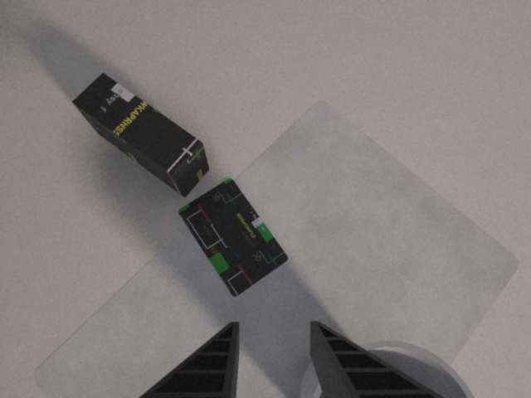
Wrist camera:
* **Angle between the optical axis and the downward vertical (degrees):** 18
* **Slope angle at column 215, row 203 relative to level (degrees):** 0
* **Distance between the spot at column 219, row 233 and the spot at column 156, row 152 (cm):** 8.3
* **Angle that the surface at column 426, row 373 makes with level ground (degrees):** 83
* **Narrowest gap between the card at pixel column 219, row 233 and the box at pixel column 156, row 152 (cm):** 0.6
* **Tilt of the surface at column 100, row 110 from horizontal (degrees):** 0
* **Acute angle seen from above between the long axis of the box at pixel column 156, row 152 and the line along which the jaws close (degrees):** 36
